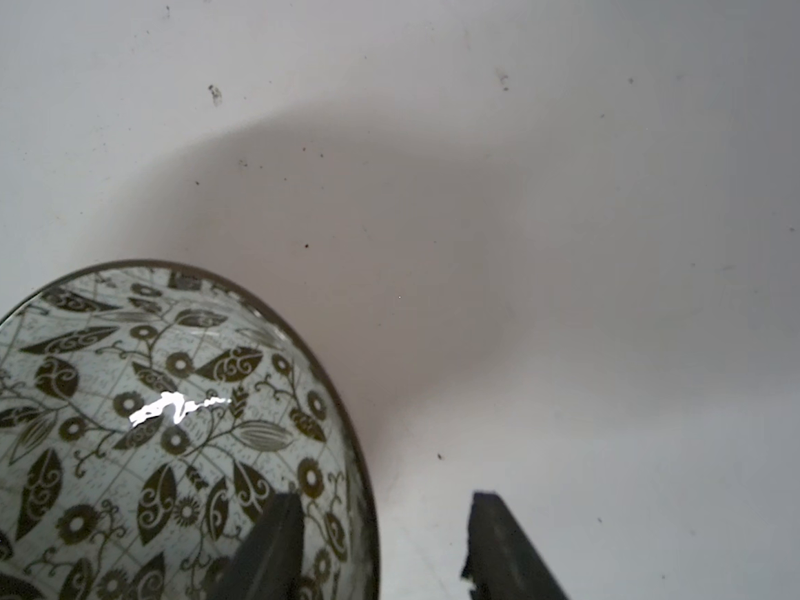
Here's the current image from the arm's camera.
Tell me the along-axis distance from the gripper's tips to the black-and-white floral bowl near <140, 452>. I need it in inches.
1.9 inches
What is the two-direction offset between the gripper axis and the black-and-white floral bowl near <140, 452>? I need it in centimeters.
left 8.0 centimeters, down 3.6 centimeters
